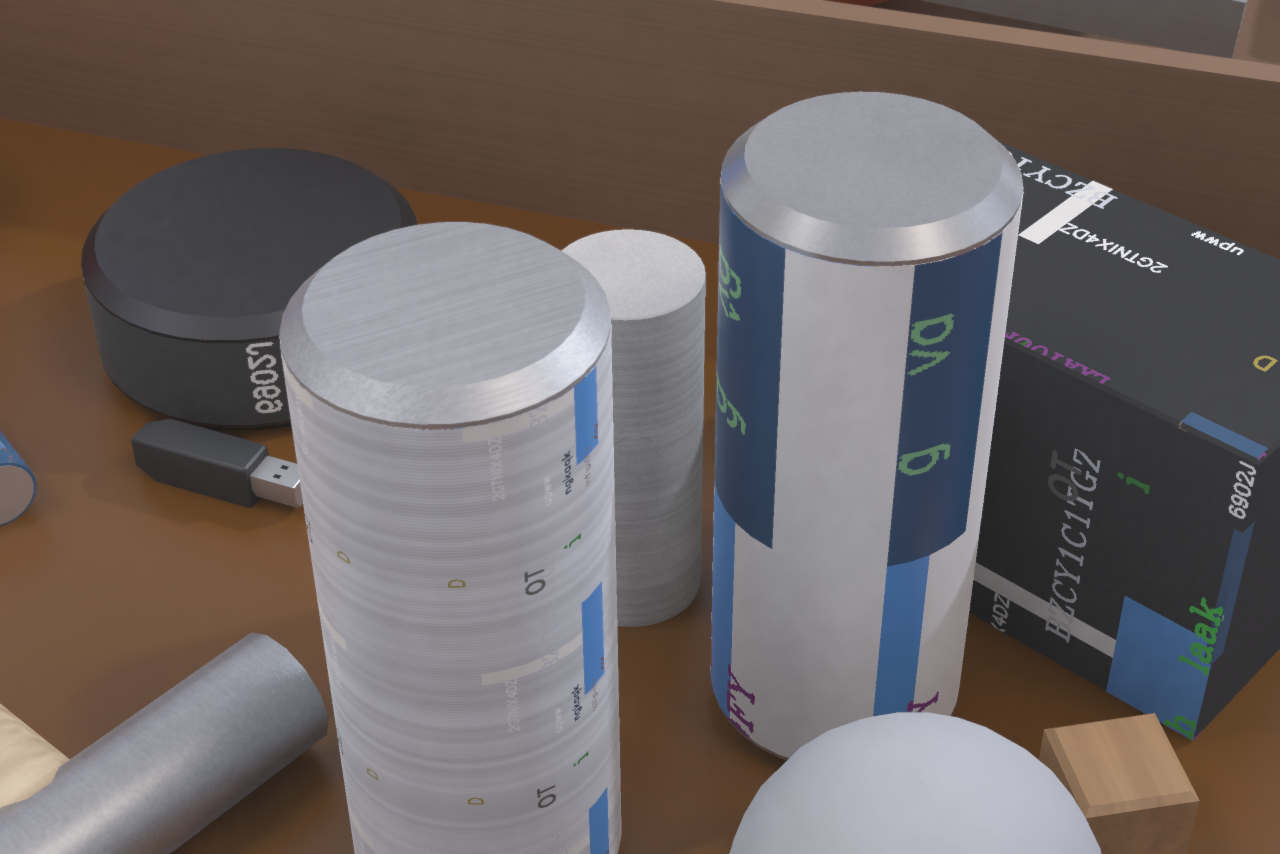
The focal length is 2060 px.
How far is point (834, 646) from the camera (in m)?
0.400
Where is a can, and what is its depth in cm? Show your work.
Pixel: (463, 537)
Edge pixels: (309, 542), (615, 536)
Size in the image = √((615 − 309)² + (542 − 536)²) = 306 px
Physical size ≈ 5.1 cm
Distance from the camera = focal length × physical size / size in the image = 2060 × 5.1 / 306 = 34.3 cm
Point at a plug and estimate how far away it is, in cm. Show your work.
Pixel: (214, 464)
Edge pixels: (209, 496), (227, 434)
Size in the image = √((227 − 209)² + (496 − 434)²) = 65 px
Physical size ≈ 1.6 cm
Distance from the camera = focal length × physical size / size in the image = 2060 × 1.6 / 65 = 50.7 cm
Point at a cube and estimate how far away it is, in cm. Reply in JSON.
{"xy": [1125, 783], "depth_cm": 39.4}
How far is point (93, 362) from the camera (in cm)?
53.8
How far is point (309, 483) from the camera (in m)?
0.334
